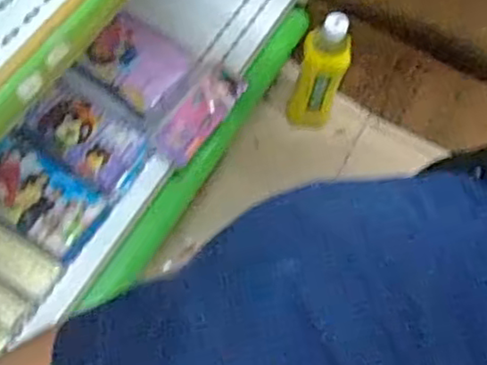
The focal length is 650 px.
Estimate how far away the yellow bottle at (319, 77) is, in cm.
91.7
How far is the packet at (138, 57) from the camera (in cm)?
80.7
